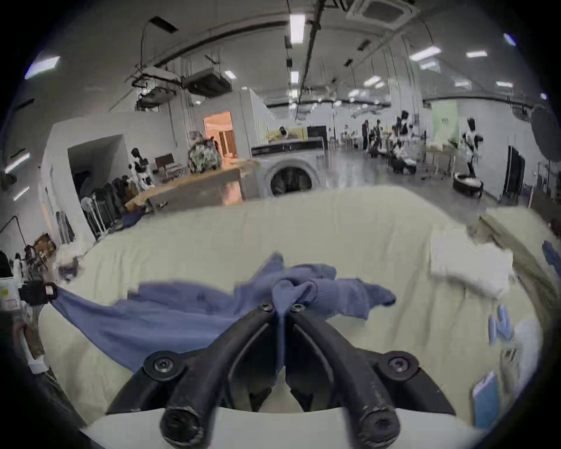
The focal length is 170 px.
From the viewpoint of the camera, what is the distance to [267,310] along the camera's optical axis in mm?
91

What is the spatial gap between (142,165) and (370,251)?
4247mm

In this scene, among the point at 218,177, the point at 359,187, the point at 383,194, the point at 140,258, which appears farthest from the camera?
the point at 218,177

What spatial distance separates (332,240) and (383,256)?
0.15m

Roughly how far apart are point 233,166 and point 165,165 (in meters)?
4.82

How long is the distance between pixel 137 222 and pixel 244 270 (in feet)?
3.28

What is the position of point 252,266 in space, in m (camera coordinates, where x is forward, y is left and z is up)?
(0.404, 0.069, -0.104)

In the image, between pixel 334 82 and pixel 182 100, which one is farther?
pixel 334 82

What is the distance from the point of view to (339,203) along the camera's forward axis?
2.174ft

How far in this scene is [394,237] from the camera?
40.8 cm

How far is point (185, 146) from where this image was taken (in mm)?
4752

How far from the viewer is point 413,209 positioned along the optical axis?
522mm

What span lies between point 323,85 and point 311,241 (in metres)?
7.61

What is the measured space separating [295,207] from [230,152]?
18.679ft

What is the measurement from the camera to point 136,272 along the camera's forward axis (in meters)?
0.41

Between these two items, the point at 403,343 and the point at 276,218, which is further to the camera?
the point at 276,218

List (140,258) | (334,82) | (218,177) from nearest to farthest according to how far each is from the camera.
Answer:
1. (140,258)
2. (218,177)
3. (334,82)

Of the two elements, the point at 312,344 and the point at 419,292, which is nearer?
the point at 312,344

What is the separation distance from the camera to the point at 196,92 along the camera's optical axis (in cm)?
370.9

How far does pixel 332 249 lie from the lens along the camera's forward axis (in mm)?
415

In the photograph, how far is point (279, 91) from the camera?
5305 millimetres

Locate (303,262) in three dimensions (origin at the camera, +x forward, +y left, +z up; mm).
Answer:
(391, -56, -91)

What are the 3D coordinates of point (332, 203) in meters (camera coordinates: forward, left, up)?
(0.675, -0.218, 0.092)
